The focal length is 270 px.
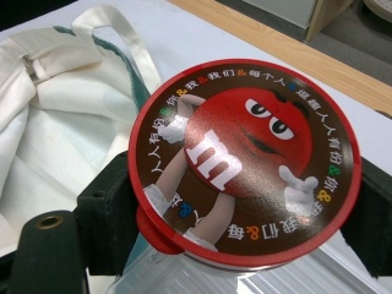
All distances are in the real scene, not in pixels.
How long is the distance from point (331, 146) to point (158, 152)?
5.2 centimetres

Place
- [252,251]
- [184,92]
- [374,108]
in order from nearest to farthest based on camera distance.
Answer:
[252,251] < [184,92] < [374,108]

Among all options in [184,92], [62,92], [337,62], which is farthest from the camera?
[337,62]

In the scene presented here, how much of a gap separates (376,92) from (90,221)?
448 mm

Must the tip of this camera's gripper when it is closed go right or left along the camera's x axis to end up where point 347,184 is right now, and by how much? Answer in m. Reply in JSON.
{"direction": "right", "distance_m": 0.027}

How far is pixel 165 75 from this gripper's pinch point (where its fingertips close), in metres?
0.30

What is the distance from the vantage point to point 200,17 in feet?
1.55

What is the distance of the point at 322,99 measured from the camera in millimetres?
85

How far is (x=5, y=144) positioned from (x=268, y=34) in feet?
1.40

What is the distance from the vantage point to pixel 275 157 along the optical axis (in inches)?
3.07

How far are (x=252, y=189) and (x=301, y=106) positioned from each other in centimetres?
3.3

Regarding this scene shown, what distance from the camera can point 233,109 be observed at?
0.281 feet

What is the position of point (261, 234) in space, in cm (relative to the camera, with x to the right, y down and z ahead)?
(1.7, 2.3, 6.8)

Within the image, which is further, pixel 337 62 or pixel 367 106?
pixel 337 62

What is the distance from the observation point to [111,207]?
68mm

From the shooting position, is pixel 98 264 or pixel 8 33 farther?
pixel 8 33

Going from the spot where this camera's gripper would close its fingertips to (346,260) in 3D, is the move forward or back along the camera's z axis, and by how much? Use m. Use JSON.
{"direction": "forward", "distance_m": 0.124}

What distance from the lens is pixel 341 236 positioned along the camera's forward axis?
0.25 metres

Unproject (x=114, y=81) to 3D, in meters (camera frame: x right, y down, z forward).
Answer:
(-0.097, -0.078, 0.324)

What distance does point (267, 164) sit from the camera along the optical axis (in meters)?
0.08

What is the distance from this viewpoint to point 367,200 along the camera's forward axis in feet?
0.24

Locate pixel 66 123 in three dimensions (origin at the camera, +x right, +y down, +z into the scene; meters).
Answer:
(-0.158, -0.029, 0.336)

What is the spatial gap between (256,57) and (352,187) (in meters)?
0.37

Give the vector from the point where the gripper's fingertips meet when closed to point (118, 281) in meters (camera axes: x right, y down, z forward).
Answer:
(-0.082, 0.108, 0.119)

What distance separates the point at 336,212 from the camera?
69 mm
